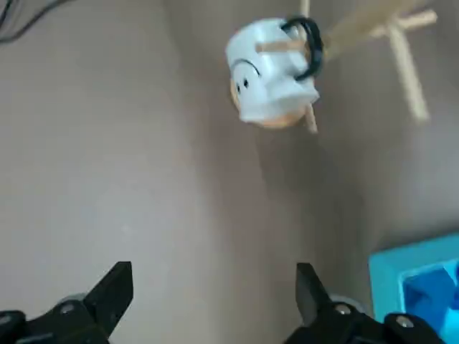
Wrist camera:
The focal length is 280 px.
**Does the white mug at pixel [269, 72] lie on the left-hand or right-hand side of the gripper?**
right

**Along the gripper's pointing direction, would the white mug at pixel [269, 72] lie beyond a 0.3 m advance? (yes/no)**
no

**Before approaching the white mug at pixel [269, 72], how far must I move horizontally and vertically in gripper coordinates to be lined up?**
right 0.045 m, then up 0.140 m

